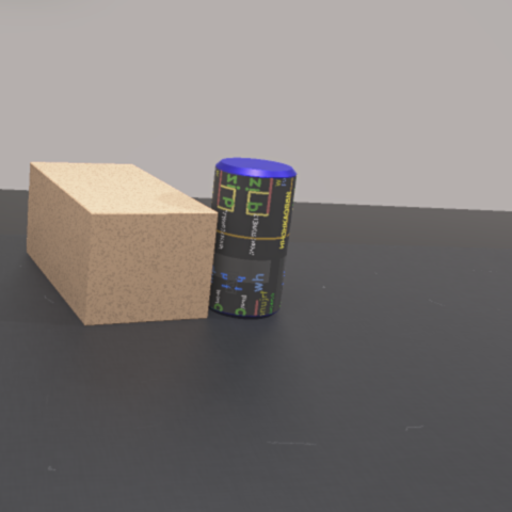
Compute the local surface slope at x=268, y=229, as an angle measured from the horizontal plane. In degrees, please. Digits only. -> 90
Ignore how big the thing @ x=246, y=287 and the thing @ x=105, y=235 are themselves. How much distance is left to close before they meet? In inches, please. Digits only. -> 0.3
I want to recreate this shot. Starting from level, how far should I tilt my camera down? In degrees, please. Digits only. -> 15
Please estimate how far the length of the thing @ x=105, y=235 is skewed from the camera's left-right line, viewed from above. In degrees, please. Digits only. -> 63
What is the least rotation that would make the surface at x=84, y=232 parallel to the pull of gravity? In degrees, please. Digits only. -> 0
